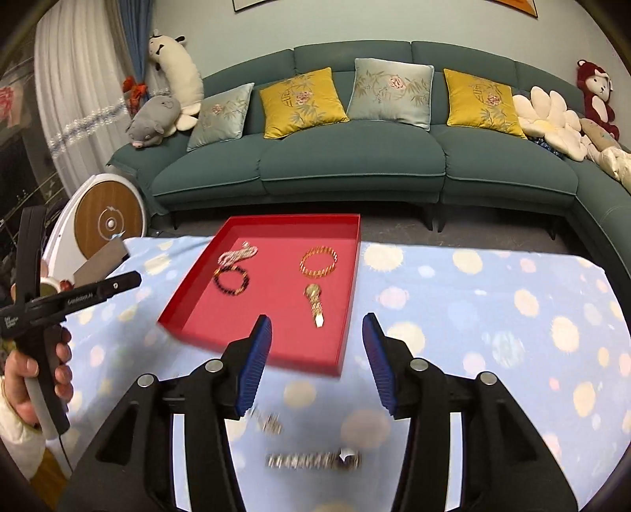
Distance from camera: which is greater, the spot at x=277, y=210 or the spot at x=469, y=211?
My answer is the spot at x=277, y=210.
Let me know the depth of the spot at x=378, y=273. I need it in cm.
Around 33.9 centimetres.
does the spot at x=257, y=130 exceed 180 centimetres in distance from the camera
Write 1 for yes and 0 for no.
0
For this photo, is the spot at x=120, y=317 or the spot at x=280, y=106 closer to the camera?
The spot at x=120, y=317.
